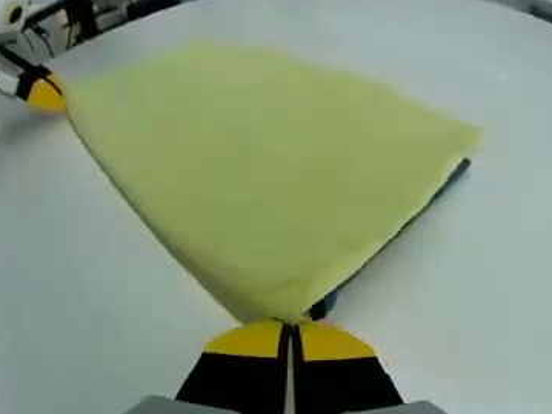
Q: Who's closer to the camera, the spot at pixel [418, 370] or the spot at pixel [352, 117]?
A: The spot at pixel [418, 370]
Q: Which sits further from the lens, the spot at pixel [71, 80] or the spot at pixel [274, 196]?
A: The spot at pixel [71, 80]
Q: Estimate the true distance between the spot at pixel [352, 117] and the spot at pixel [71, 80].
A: 42 centimetres
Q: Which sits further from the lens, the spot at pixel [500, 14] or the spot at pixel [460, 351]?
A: The spot at pixel [500, 14]
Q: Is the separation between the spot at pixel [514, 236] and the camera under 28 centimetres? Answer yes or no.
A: Yes
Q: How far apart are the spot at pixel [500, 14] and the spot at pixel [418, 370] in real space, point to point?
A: 78 centimetres
